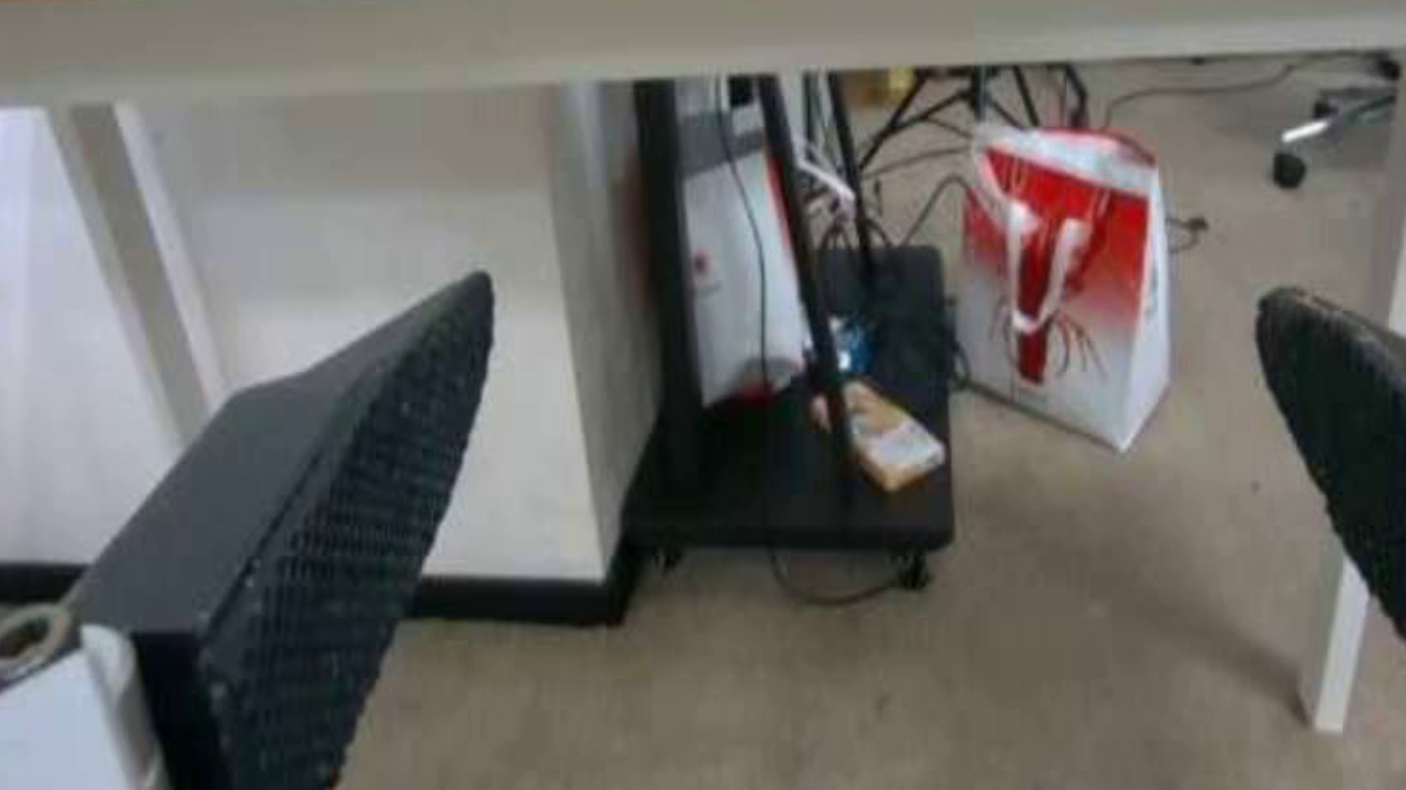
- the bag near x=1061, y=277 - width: 31 cm.
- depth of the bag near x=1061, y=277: 137 cm.
